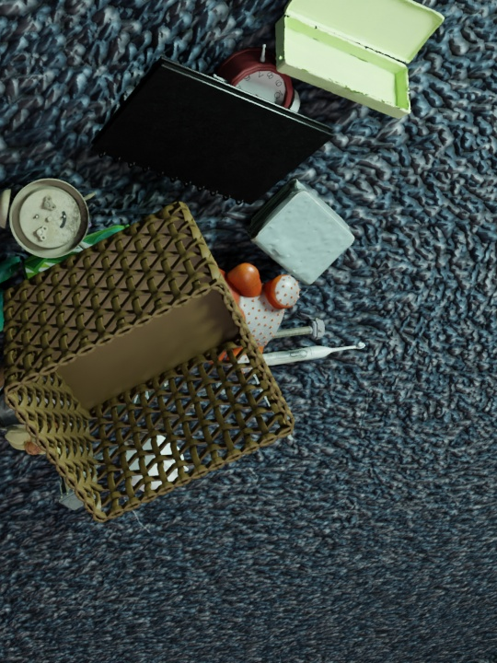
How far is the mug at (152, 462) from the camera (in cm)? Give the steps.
Endpoints: (129, 483), (182, 455)
Actual size ~ 9.7 cm
Size in the image = sqrt((182 - 129)**2 + (483 - 455)**2) = 60 px
Focal length ~ 840 px
Depth = focal length * actual size / size in the image = 840 * 9.7 / 60 = 135.8 cm
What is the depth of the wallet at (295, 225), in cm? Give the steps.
Endpoints: (268, 200), (330, 264)
Actual size ~ 12.0 cm
Size in the image = sqrt((330 - 268)**2 + (264 - 200)**2) = 89 px
Depth = focal length * actual size / size in the image = 840 * 12.0 / 89 = 113.3 cm
